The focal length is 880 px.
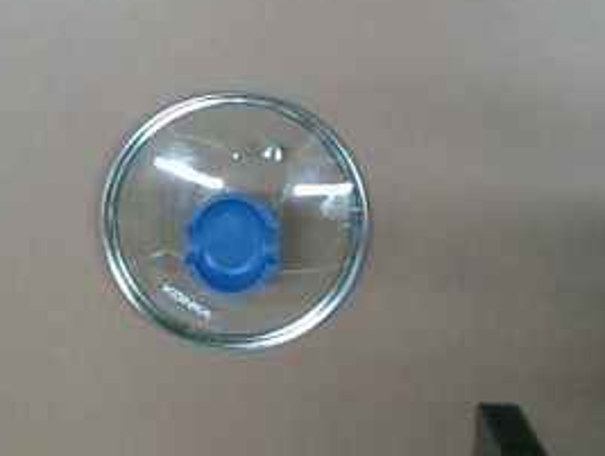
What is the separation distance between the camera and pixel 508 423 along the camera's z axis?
148 millimetres

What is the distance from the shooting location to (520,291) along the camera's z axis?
0.60 metres

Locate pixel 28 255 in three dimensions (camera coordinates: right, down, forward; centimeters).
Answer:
(-18.1, 1.7, 58.0)

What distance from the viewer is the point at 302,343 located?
1.986ft

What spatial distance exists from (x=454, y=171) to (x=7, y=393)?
335mm

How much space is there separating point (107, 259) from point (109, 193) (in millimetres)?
45

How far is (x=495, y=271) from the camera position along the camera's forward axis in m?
0.60

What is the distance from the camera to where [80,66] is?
549 mm

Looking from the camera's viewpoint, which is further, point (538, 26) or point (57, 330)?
point (57, 330)

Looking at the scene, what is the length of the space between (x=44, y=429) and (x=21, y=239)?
0.14 metres

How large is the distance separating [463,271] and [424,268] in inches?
1.02

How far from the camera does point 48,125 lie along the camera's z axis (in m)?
0.56

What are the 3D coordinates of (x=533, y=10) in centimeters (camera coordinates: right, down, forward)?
(14.8, -13.9, 55.3)

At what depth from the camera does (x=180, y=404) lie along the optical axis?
61.3 cm

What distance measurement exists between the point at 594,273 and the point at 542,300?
3.9 cm

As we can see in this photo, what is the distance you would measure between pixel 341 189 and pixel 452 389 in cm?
16.0

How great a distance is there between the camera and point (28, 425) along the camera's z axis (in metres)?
0.61

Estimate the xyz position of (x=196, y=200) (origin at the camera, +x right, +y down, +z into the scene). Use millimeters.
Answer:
(-70, -19, 574)

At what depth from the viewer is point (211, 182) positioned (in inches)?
22.52
